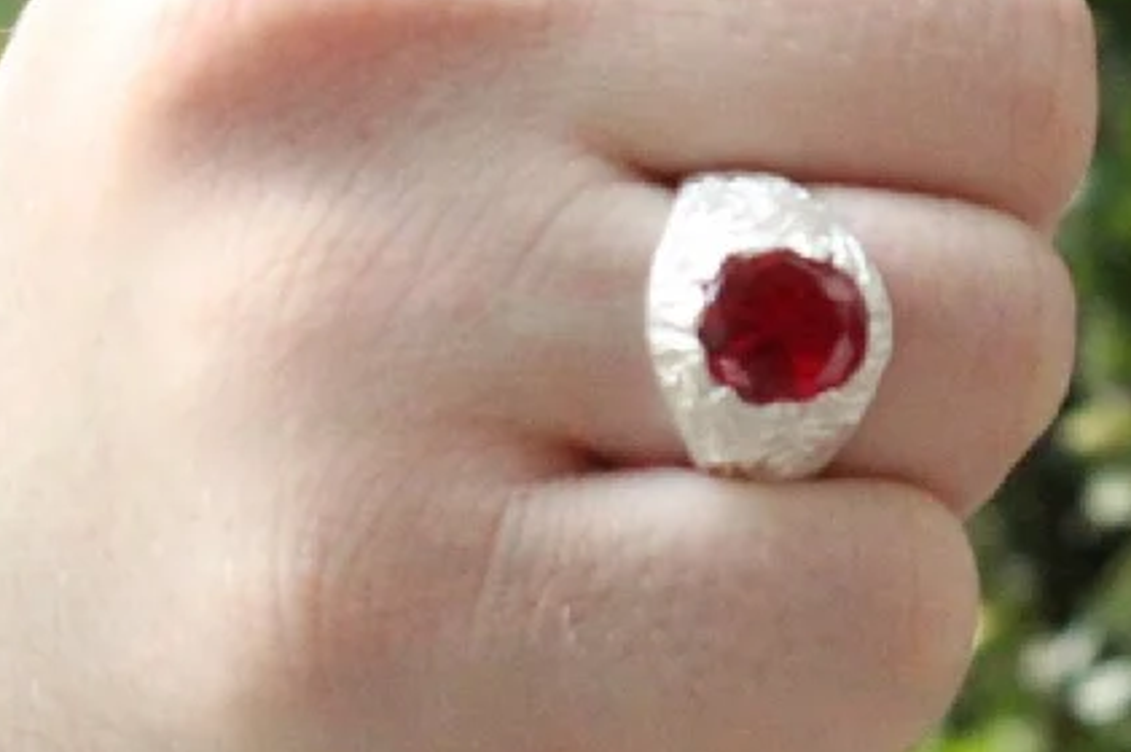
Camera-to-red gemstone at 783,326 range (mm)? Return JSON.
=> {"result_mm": 288}
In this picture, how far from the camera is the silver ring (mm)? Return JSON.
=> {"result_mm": 287}
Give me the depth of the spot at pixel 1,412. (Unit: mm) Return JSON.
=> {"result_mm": 315}
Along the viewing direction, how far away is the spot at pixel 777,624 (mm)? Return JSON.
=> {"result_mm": 291}
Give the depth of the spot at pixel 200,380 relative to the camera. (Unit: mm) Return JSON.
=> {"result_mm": 300}
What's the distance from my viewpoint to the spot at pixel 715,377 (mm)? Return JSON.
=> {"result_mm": 291}
